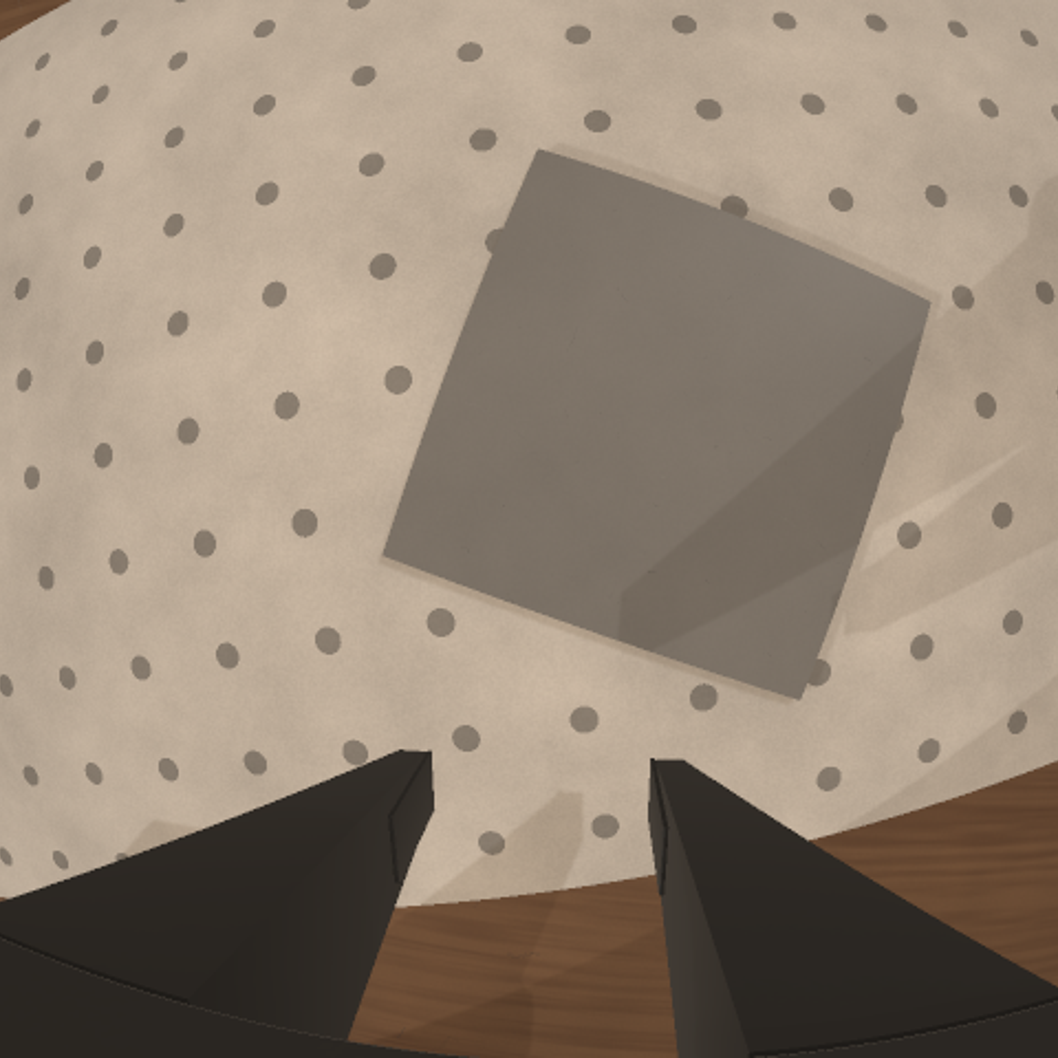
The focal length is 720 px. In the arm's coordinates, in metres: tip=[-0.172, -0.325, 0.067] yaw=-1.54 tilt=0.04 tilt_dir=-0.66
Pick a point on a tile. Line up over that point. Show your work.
Tile: at (662, 426)
Where the gripper would land: (546, 732)
Error right in the image ≈ 0.025 m
Error up in the image ≈ 0.072 m
Image right, in the arm's axes = (cos(yaw), sin(yaw)) = (cos(-1.54), sin(-1.54)) = (0.031, -1.000)
Image up, in the arm's axes = (-sin(yaw), cos(yaw)) = (1.000, 0.031)
Move = error right × image right + error up × image up = 0.025 × (0.031, -1.000) + 0.072 × (1.000, 0.031) = (0.073, -0.023) m
Goal = tip + move = (-0.172, -0.325) + (0.073, -0.023) = (-0.099, -0.348) m
Length of the move = √(0.073² + (-0.023)²) = 0.077 m
Lined up before moving (within 0.02 m)? 0.077 ≥ 0.02, so no
